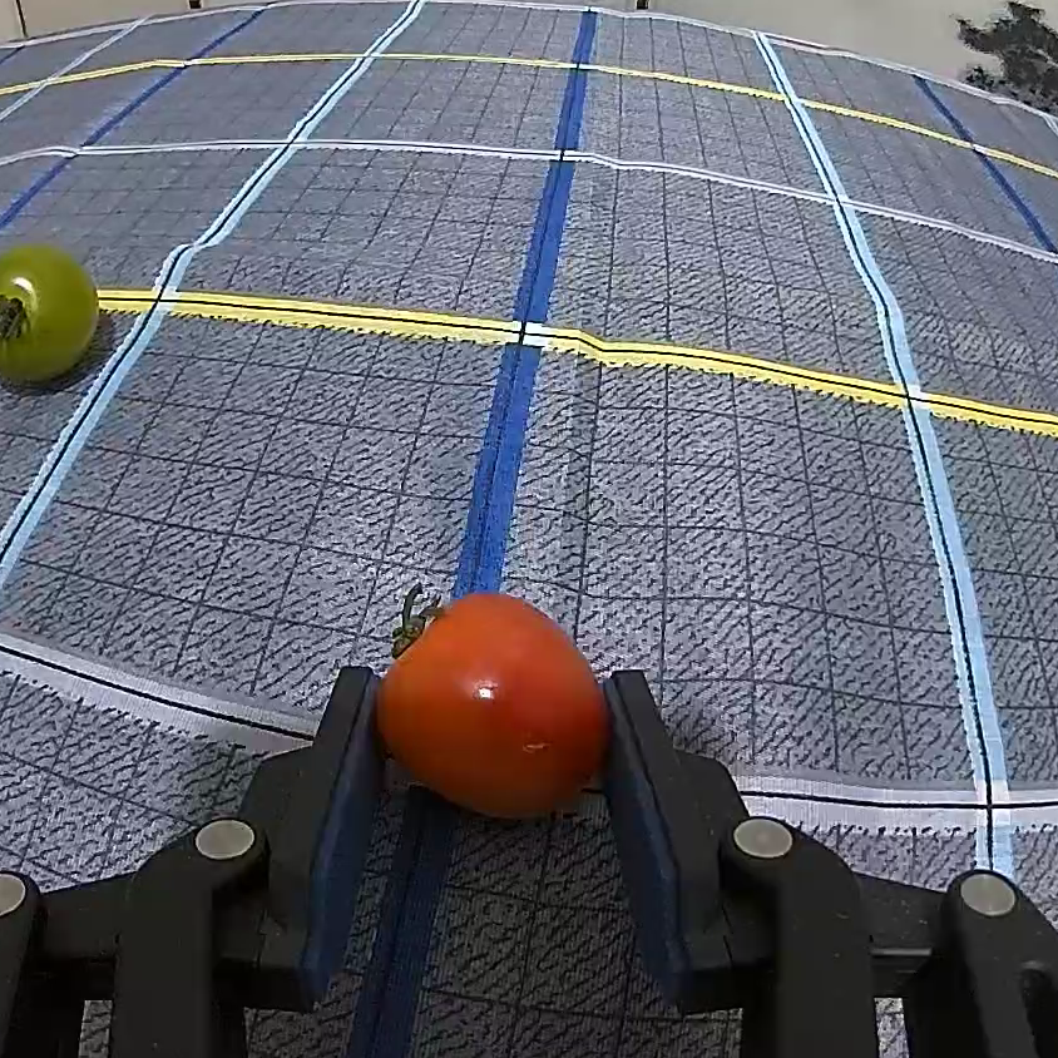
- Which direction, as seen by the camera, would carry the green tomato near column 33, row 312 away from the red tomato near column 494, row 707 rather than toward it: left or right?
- left
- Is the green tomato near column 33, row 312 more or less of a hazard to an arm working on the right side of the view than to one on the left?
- less
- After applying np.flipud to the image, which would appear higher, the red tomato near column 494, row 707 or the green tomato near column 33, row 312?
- the red tomato
